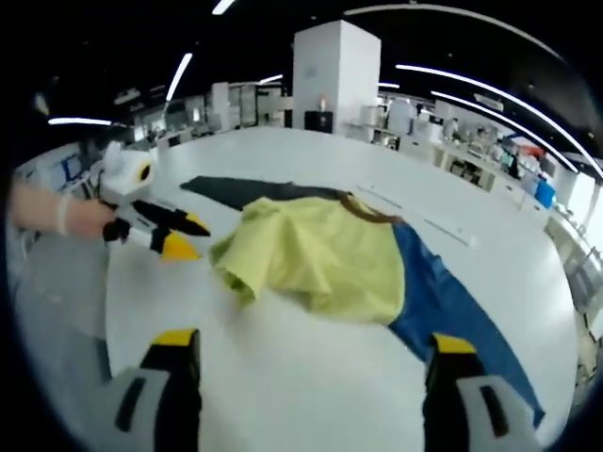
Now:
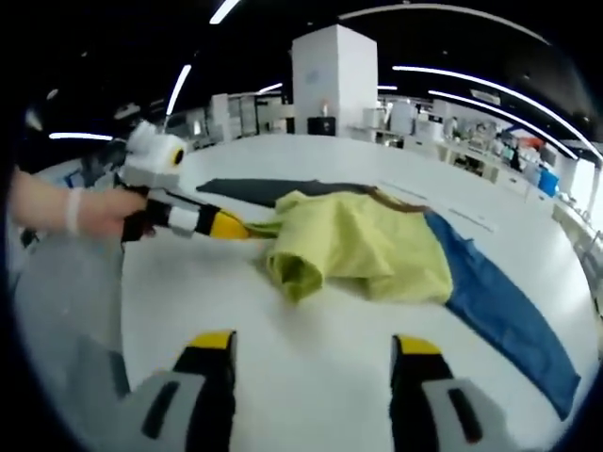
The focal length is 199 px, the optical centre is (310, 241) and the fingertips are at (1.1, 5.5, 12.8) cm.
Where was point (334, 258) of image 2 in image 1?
[280, 272]
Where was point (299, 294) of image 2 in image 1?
[245, 303]
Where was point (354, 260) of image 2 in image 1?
[297, 275]
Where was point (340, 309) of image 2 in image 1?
[283, 321]
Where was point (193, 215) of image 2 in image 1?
[147, 236]
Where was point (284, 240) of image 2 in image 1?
[227, 255]
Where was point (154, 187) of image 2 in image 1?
[121, 205]
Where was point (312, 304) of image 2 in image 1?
[255, 314]
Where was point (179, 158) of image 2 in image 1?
[146, 173]
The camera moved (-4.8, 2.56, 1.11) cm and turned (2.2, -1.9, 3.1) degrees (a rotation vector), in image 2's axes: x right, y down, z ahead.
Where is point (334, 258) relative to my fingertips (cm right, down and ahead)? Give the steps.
Match in image 1: (280, 272)
Lens distortion: small
Without the rotation = (280, 272) rotated by (-2.2, 1.9, -3.1) degrees = (288, 281)
Shift in x = 288 - 334 = -46 px
Pixels from centre = 288 - 310 = -22 px
Depth = (focal length * move right - pixels from centre * move ahead) / shift = (199 * (-4.8) - (-22) * 1.11) / (-46) = (-955.2 - (-24.42)) / (-46) = -930.78 / (-46) = 20.2 cm
Right of the camera = (x - centre x) * depth / focal length = (334 - 310) * 20.2 / 199 = 2.4 cm
Down from the camera = (y - centre y) * depth / focal length = (258 - 241) * 20.2 / 199 = 1.7 cm
Offset = (right, down, depth) - fingertips = (2.4, 1.7, 20.2) - (1.1, 5.5, 12.8) = (1.3, -3.8, 7.4) cm
Is that point where the fingertips would close? no
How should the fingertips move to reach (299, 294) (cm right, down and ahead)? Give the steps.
Match in image 1: (245, 303)
Lens distortion: too large to triangulate
Estimated depth ~ 18.1 cm
Right of the camera = (x - centre x) * depth / focal length = (299 - 310) * 18.1 / 199 = -1.0 cm
Down from the camera = (y - centre y) * depth / focal length = (294 - 241) * 18.1 / 199 = 4.8 cm
Offset = (right, down, depth) - fingertips = (-1.0, 4.8, 18.1) - (1.1, 5.5, 12.8) = (-2.1, -0.7, 5.3) cm
Is that point where the fingertips would close? no
